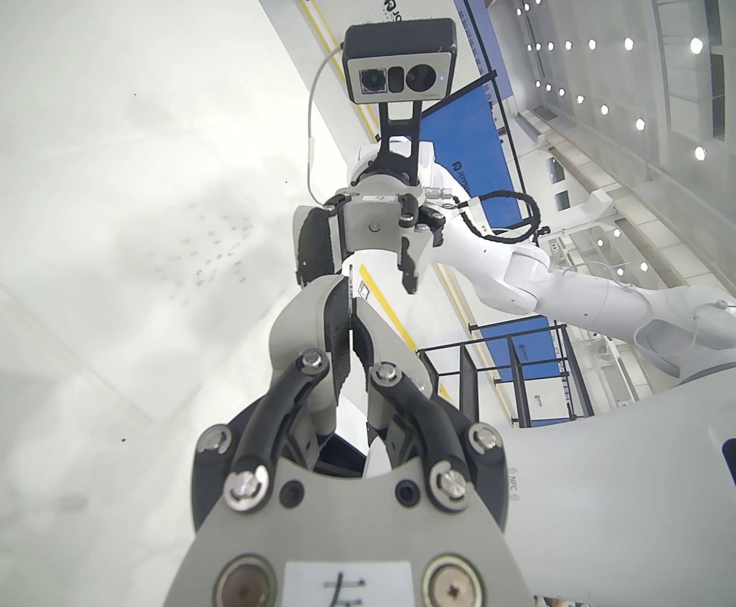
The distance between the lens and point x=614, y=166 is 4.85 m.
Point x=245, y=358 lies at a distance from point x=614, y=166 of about 7.25 m.
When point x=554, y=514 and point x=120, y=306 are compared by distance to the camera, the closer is point x=120, y=306.
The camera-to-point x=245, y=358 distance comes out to 0.29 m.
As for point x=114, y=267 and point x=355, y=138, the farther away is point x=355, y=138.
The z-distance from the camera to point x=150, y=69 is 0.26 m.
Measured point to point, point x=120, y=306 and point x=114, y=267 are 0.03 m apart.
